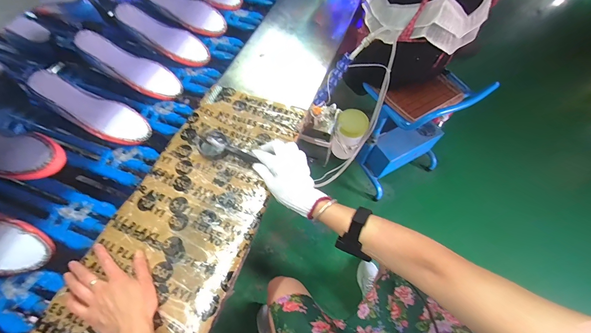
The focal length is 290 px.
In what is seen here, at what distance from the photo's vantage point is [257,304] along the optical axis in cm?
110.2

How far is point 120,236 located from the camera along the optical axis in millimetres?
499

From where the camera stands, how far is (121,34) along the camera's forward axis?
803 mm

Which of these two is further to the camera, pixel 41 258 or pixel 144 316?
pixel 41 258

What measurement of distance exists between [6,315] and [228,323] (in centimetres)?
68.5

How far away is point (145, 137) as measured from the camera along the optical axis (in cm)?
63.3

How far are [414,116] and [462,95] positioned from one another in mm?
212

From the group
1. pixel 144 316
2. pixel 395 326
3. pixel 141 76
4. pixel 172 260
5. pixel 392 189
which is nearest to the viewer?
pixel 144 316

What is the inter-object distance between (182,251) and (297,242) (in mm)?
782

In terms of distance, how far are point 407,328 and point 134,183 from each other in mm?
627

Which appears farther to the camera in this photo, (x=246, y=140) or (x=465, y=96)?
(x=465, y=96)

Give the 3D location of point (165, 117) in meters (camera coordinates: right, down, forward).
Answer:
(-0.307, -0.115, 0.671)

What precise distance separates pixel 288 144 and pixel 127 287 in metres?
0.36

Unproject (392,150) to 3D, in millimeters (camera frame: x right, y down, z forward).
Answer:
(434, -71, 1274)

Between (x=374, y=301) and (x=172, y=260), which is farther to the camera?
(x=374, y=301)

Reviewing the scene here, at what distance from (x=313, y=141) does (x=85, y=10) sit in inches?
27.56

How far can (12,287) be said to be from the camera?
474mm

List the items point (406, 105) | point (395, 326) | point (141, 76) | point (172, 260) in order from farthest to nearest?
point (406, 105) → point (141, 76) → point (395, 326) → point (172, 260)

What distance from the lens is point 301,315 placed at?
0.61 m

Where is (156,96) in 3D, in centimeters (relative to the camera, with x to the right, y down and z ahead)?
(-33.1, -16.8, 68.2)

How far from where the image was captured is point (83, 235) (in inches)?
20.85

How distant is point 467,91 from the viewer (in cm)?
110.0

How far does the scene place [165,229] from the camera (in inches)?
20.08
